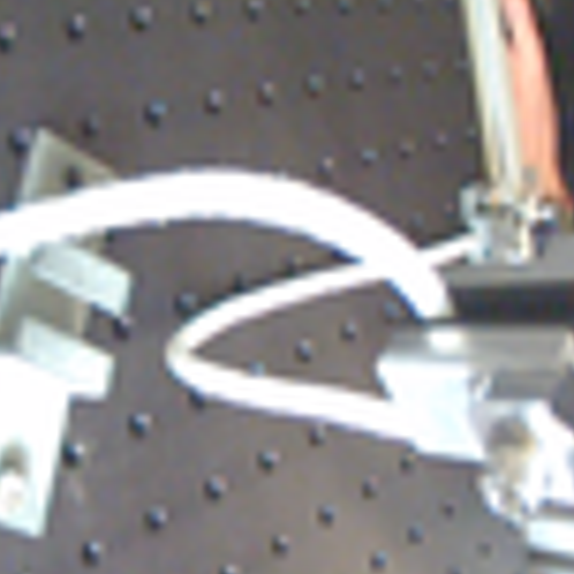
how far between the spot at pixel [94, 33] and the grey fixture located at [41, 336]
Give it in centimeters. Leave out the unit.
=> 8.5
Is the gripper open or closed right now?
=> I can't tell, because no gripper fingers can be clearly made out in this photo.
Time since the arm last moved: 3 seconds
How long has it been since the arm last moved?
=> 3 seconds
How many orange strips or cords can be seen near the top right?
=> Just one.
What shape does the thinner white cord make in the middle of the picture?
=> It bends back on itself in a sideways U or hairpin shape.
What's the range from the camera to the spot at pixel [94, 33] in centimeters? Leave out the unit.
=> 25.0
Give me the range from the camera to the grey fixture located at [41, 336]. Give it in centimeters. Leave out the unit.
=> 20.6
